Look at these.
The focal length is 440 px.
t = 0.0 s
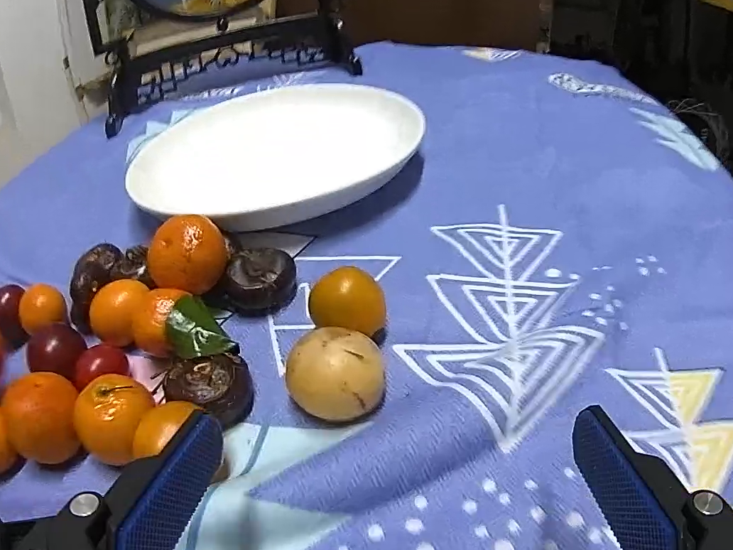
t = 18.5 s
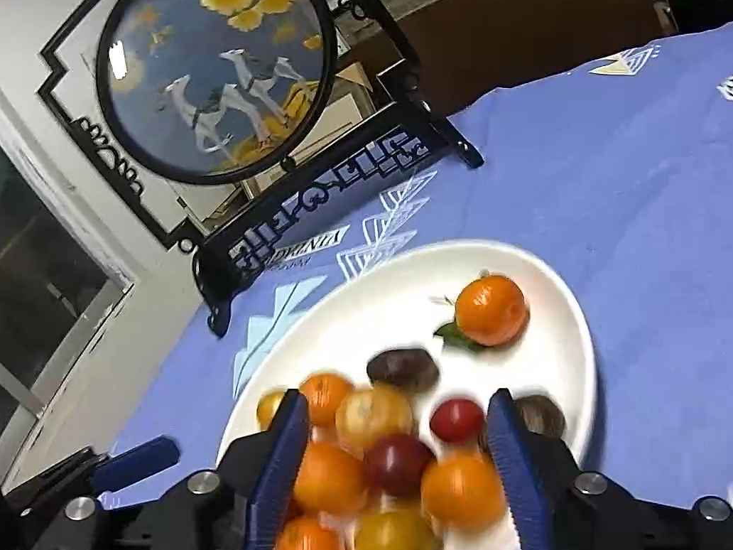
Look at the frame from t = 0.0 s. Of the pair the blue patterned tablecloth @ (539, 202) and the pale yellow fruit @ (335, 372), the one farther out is the blue patterned tablecloth.
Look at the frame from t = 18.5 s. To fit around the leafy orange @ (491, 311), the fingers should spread 1.7 inches.
